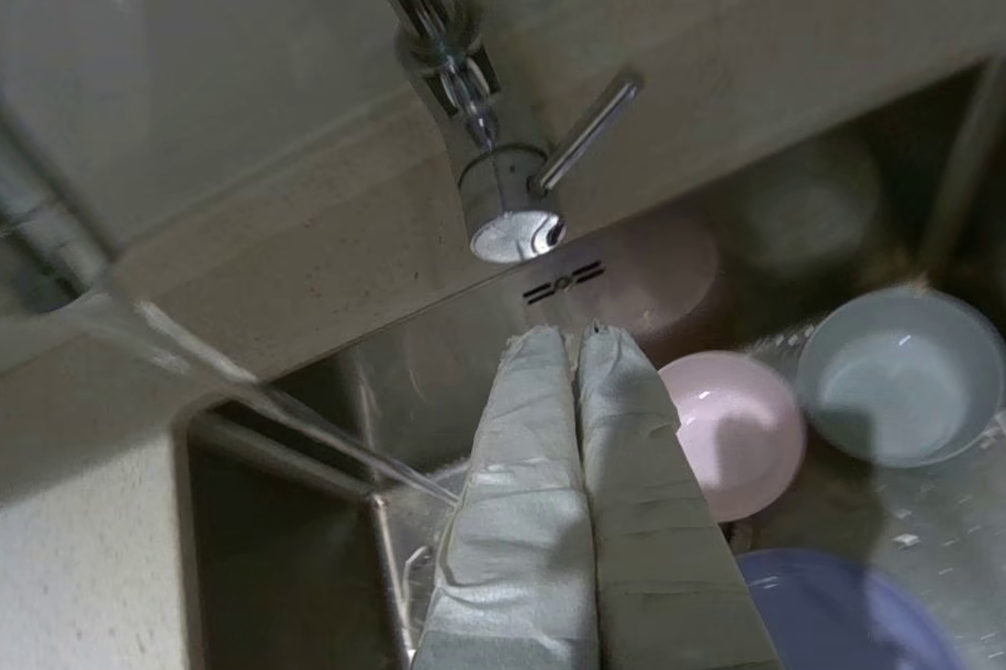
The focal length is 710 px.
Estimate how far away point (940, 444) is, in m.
0.464
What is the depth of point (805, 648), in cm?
45.9
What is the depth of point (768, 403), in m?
0.514
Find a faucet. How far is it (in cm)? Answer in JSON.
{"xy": [510, 168], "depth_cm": 32.4}
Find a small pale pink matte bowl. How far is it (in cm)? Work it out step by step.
Position in the image: (734, 399)
Edges: (710, 352), (770, 503)
Span in the image = √((770 − 710)² + (503 − 352)²) = 162 px
Physical span ≈ 11.5 cm
Distance from the camera = focal length × physical span ÷ span in the image = 710 × 11.5 ÷ 162 = 50.4 cm
